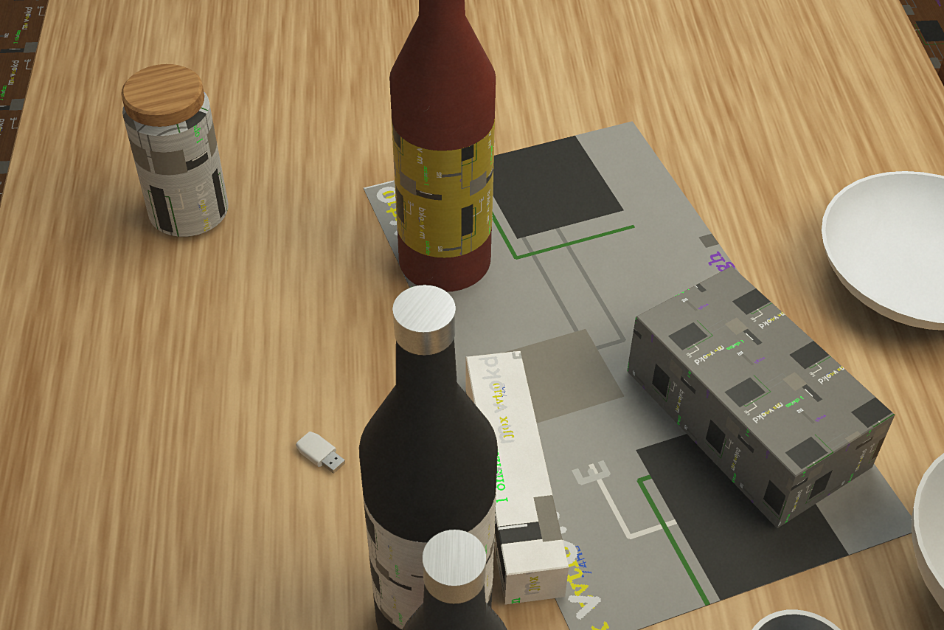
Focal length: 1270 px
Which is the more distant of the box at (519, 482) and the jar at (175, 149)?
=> jar
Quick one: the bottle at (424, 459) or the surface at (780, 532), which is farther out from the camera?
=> surface at (780, 532)
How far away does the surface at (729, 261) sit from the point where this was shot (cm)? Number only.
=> 104.2
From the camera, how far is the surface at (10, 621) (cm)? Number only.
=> 82.5
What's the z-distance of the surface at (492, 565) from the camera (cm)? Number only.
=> 77.0
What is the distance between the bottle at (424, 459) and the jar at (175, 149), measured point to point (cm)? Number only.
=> 43.5
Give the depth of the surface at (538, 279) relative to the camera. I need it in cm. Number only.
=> 102.8
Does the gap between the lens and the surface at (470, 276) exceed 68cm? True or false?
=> True
